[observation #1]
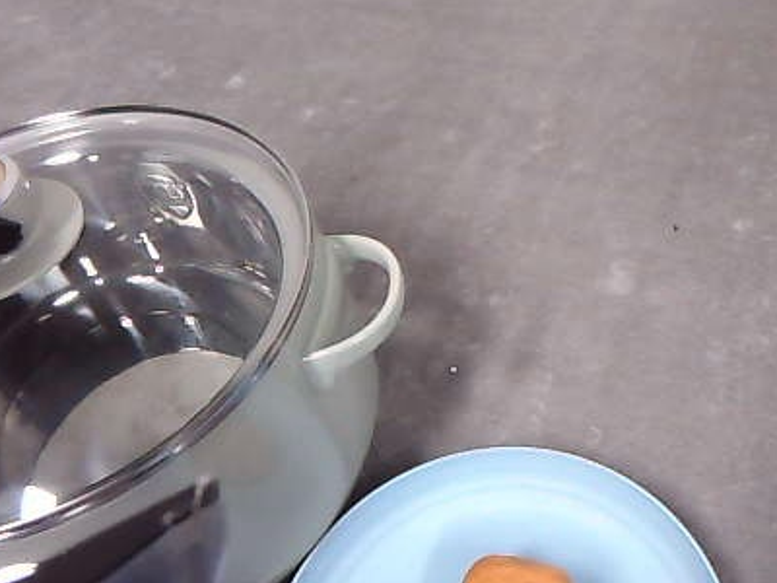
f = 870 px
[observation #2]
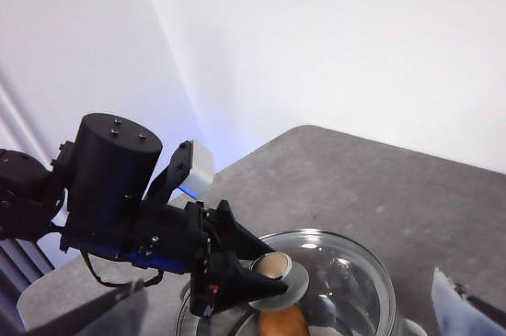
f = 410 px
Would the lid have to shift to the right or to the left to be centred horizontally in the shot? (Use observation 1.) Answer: right
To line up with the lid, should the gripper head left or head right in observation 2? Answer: right
